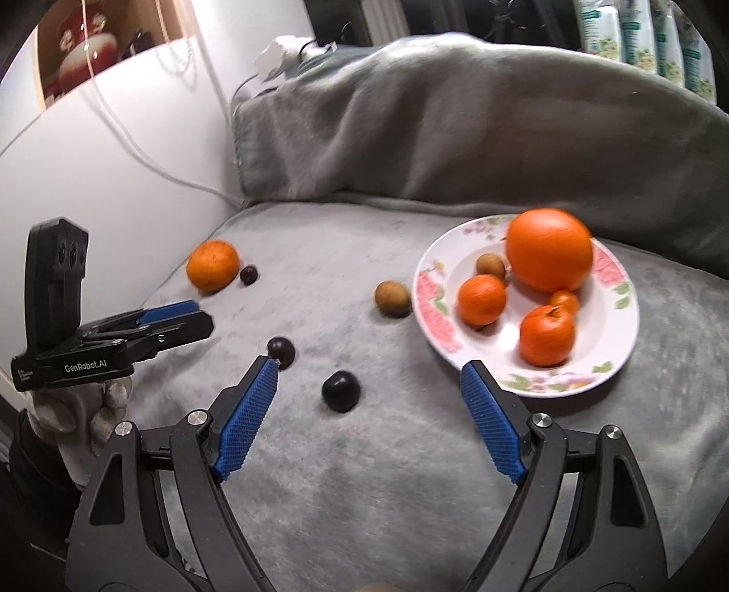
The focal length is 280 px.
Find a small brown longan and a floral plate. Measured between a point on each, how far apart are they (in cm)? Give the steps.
Small brown longan: pixel (391, 294), depth: about 21.8 cm
Floral plate: pixel (436, 313), depth: about 18.9 cm
Difference across the image: about 3.2 cm
Depth difference = 21.8 - 18.9 = 2.9 cm
Straight-line distance = sqrt(difference across the image^2 + depth difference^2) = sqrt(3.2^2 + 2.9^2) = 4.3 cm
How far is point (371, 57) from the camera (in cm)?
24.2
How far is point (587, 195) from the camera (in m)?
0.215
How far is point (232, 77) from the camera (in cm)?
37.7
